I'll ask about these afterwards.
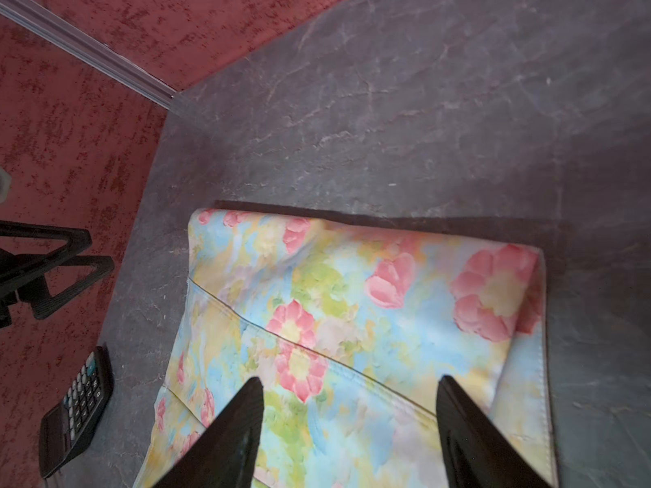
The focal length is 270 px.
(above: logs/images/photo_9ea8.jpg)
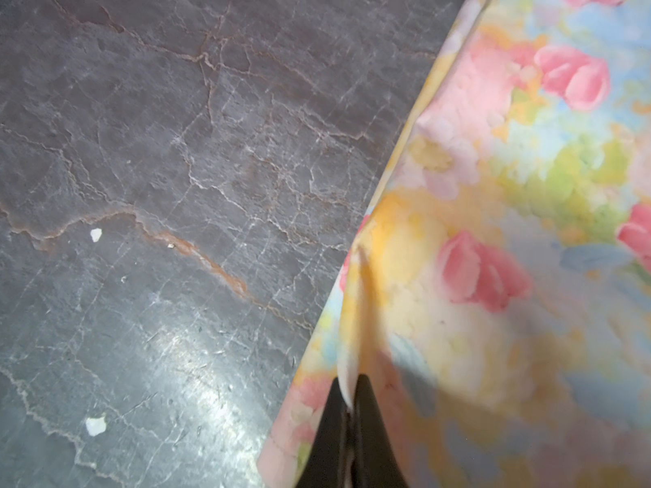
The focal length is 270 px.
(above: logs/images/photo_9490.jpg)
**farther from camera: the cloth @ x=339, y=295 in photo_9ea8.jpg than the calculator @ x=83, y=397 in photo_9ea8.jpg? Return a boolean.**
false

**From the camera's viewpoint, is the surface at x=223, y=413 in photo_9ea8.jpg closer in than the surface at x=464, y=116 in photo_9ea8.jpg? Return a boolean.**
true

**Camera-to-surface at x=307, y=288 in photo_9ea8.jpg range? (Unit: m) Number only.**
0.207

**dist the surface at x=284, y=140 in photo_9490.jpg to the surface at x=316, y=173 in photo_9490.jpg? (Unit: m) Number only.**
0.026

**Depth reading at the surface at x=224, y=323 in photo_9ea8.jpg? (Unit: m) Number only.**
0.265

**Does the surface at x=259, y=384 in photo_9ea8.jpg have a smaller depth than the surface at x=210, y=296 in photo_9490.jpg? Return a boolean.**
true

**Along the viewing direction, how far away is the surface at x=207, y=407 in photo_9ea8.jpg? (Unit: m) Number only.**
0.285

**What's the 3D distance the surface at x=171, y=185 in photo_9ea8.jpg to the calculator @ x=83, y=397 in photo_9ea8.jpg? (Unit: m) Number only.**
0.360

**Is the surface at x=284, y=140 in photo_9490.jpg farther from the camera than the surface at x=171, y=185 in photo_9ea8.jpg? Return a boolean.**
false

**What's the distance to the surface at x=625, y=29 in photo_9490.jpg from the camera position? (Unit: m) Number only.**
0.116

